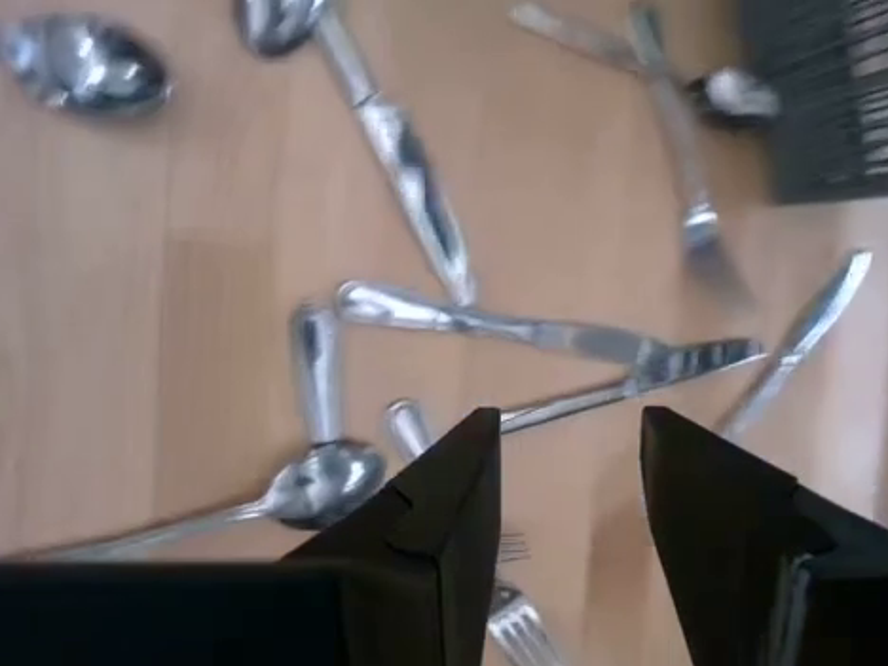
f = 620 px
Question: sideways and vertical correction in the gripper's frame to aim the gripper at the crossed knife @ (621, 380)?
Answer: 5.5 centimeters to the right and 9.8 centimeters down.

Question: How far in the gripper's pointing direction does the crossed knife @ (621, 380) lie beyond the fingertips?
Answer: ~24.4 centimeters.

